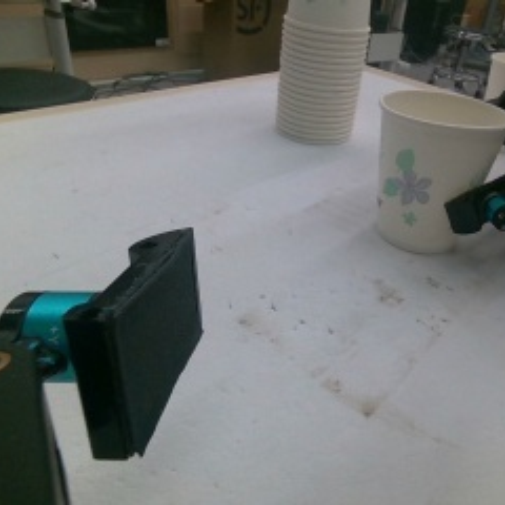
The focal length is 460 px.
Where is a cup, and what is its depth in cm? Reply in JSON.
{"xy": [445, 129], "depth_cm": 23.4}
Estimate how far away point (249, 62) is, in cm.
258.3
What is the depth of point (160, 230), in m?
0.265
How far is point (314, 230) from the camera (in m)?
0.286
